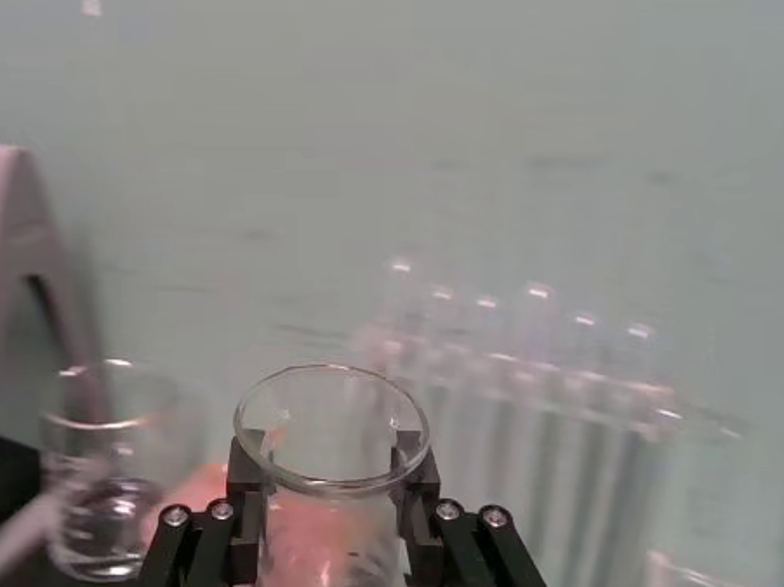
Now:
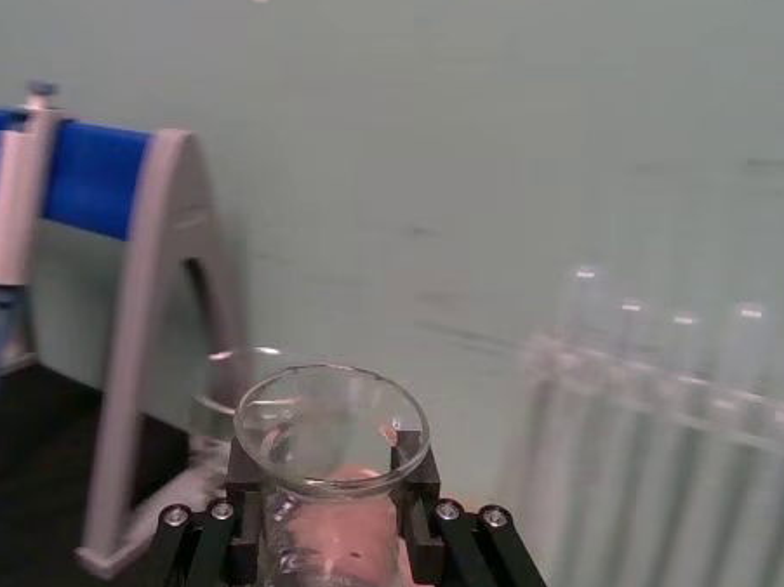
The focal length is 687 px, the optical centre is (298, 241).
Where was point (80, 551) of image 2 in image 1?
out of view
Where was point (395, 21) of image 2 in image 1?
[220, 36]
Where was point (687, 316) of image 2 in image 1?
[489, 299]
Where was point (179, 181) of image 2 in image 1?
[12, 198]
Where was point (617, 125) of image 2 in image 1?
[422, 130]
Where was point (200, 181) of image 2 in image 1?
[35, 197]
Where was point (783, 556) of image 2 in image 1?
[581, 504]
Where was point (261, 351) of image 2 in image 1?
[113, 364]
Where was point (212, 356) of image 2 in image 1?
[63, 373]
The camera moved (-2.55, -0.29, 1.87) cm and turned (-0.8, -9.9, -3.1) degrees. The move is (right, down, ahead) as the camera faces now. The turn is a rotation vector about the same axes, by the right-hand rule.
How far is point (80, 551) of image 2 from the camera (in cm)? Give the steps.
Match in image 1: out of view, so can't triangulate
Depth by eye ~ 43.8 cm
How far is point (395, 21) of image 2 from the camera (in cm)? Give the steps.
Match in image 1: (220, 36)
Lens distortion: small
Without the rotation = (220, 36) rotated by (0.8, 9.9, 3.1) degrees = (350, 25)
Shift in x = 350 - 395 = -45 px
Pixels from centre = 350 - 298 = 52 px
Depth = (focal length * move right - pixels from centre * move ahead) / shift = (687 * (-2.55) - 52 * 1.87) / (-45) = (-1751.85 - 97.24) / (-45) = -1849.09 / (-45) = 41.1 cm
